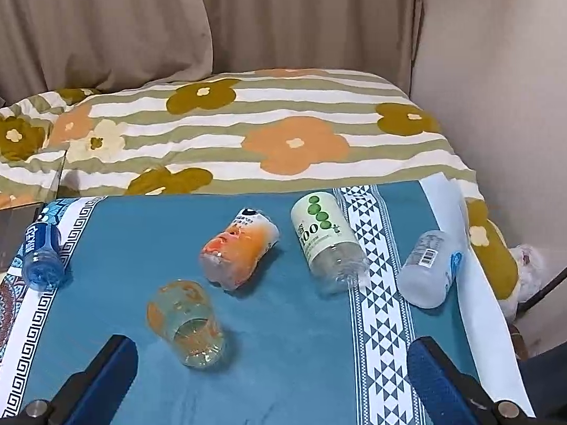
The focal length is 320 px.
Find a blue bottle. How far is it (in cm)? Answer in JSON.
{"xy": [42, 270], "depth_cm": 35.0}
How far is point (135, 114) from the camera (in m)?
1.031
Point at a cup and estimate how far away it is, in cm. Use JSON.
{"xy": [179, 313], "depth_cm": 26.4}
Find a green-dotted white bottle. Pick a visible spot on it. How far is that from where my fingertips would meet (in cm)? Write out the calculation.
Where the fingertips would meet: at (271, 336), depth ~ 12.9 cm
Green-dotted white bottle: at (337, 261), depth ~ 32.9 cm
Ahead = object depth - fingertip depth = 32.9 - 12.9 = 20.0 cm
Right of the fingertips ~ 7.0 cm
Down from the fingertips ~ -2.3 cm
Total distance = sqrt(ahead**2 + right**2 + down**2) = sqrt(20.0**2 + 7.0**2 + (-2.3)**2) = 21.3 cm
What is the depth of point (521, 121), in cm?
60.4
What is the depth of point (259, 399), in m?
0.286
